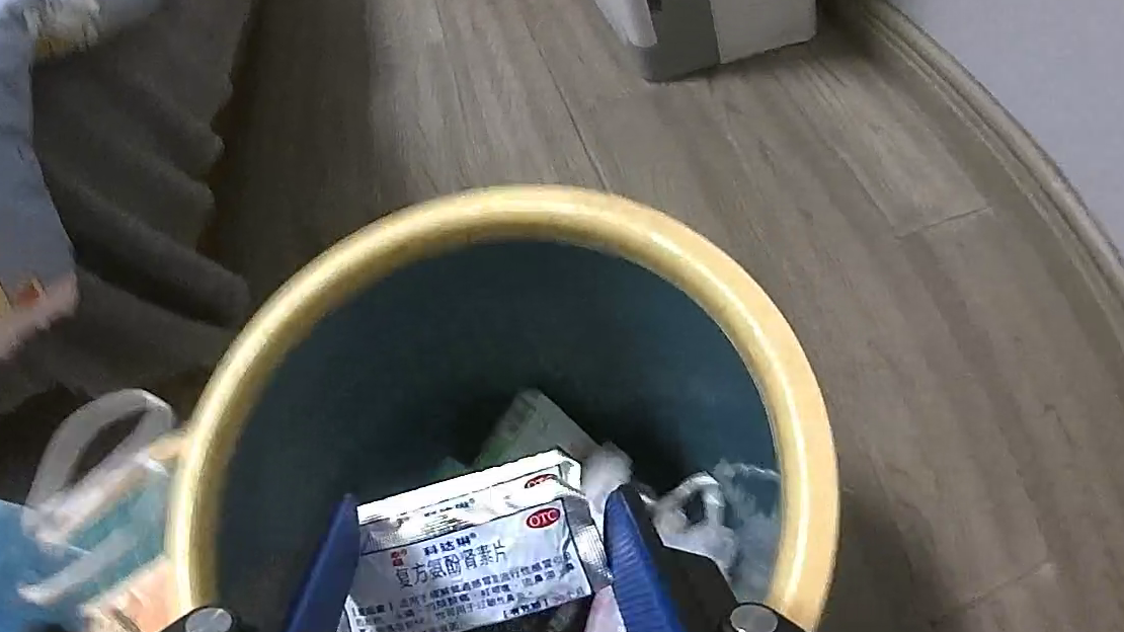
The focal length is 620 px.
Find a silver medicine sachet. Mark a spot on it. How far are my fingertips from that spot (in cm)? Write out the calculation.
Where the fingertips would meet: at (485, 526), depth ≈ 12.9 cm
Silver medicine sachet: at (470, 561), depth ≈ 11.8 cm
Forward = object depth - fingertip depth = 11.8 - 12.9 = -1.1 cm
Right of the fingertips ≈ -0.3 cm
Down from the fingertips ≈ 0.4 cm
Distance = √(forward² + right² + down²) = √((-1.1)² + (-0.3)² + 0.4²) = 1.2 cm
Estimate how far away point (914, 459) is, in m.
0.37
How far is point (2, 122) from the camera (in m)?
0.30
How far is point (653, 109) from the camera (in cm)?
63.1
